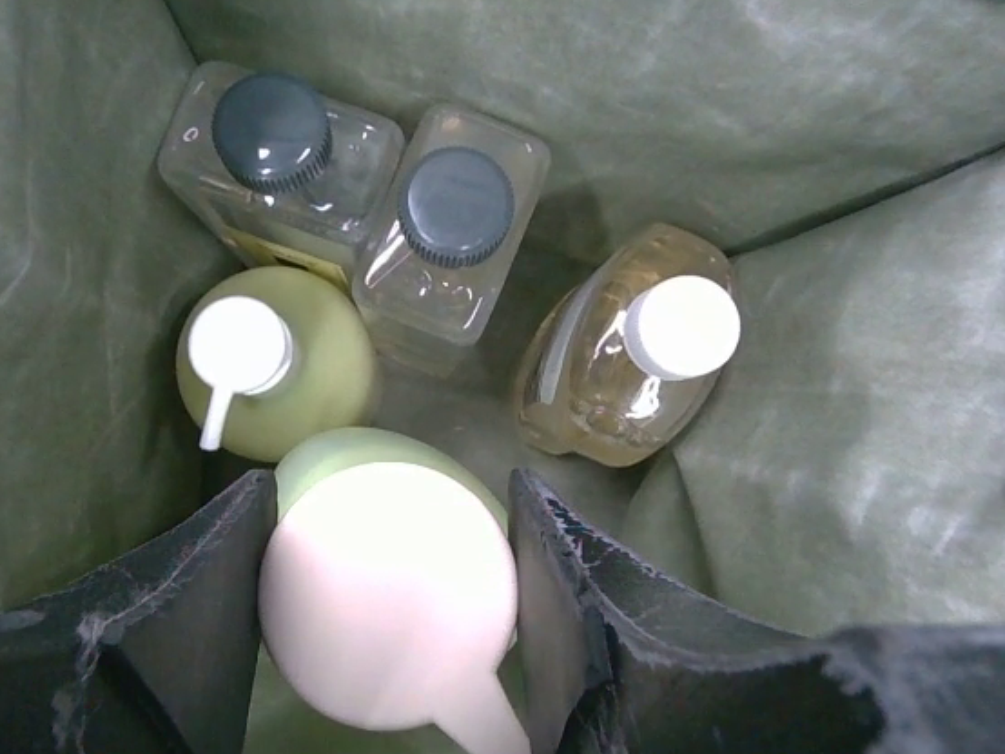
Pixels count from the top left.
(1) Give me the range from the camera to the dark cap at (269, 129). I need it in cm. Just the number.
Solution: 21.6
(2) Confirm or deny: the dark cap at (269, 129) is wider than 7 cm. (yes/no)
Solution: no
